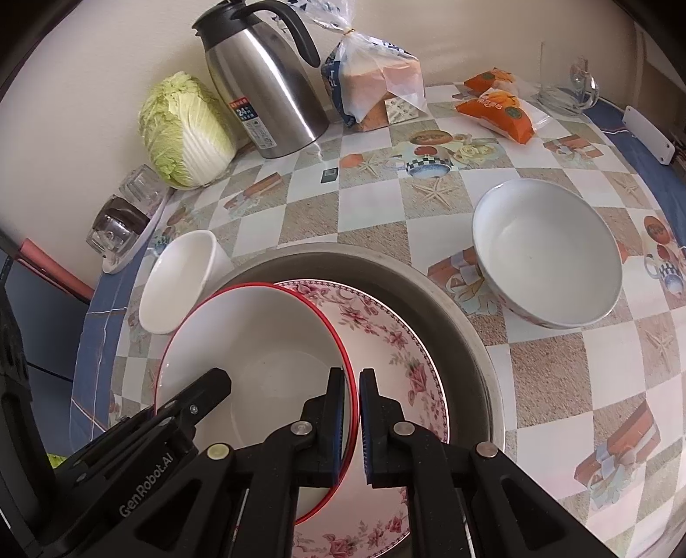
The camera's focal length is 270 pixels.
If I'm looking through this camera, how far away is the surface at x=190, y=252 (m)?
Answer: 0.260
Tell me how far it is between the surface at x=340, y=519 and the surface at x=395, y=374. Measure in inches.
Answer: 3.7
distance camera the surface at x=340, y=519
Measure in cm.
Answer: 10.8
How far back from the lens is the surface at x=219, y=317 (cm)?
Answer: 14.2
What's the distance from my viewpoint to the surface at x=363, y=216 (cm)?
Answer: 25.8
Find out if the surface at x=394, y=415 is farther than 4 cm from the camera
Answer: yep
